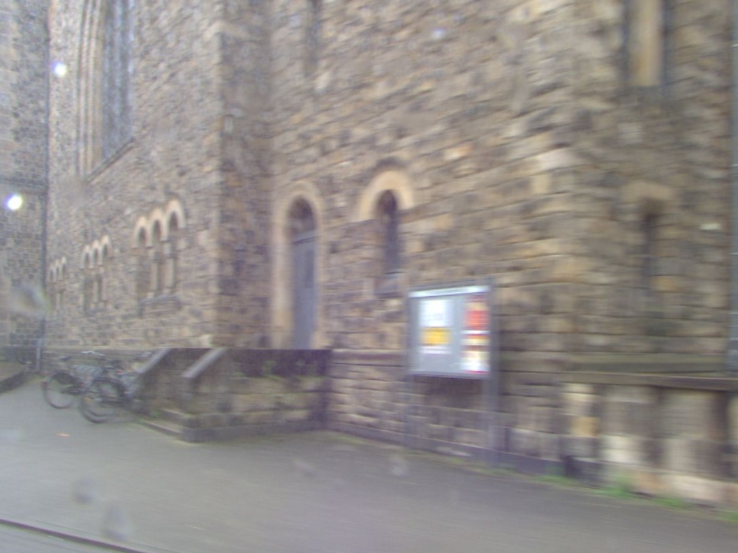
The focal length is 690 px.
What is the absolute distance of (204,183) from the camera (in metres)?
12.5

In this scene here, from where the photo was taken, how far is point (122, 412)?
37.3ft

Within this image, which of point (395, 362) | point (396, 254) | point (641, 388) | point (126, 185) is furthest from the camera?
point (126, 185)

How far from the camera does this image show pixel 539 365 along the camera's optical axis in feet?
23.2

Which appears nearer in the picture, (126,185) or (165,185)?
(165,185)

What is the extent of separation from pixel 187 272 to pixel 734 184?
916cm

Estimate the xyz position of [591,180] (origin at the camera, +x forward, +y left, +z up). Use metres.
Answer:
(7.22, -2.29, 0.95)

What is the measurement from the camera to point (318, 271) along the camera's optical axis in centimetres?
1130

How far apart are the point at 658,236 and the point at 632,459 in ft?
10.5

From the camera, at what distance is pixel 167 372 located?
11.2 m

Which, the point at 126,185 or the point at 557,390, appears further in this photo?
the point at 126,185

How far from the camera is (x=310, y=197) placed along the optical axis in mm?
11468

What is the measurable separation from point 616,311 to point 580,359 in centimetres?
74

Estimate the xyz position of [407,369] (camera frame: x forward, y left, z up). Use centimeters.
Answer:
(879, -49, -116)

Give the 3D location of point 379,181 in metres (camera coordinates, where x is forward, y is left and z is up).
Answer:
(9.81, -0.14, 1.28)

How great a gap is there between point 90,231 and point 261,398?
40.3 ft

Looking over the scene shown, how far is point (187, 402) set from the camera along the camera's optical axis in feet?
30.2

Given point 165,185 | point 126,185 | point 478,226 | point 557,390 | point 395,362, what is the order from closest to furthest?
point 557,390 < point 478,226 < point 395,362 < point 165,185 < point 126,185

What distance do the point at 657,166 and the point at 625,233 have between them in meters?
1.05

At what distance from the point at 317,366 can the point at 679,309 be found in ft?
16.4

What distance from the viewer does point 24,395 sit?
16.5 meters

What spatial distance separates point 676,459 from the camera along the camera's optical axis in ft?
18.9

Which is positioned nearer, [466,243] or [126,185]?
[466,243]
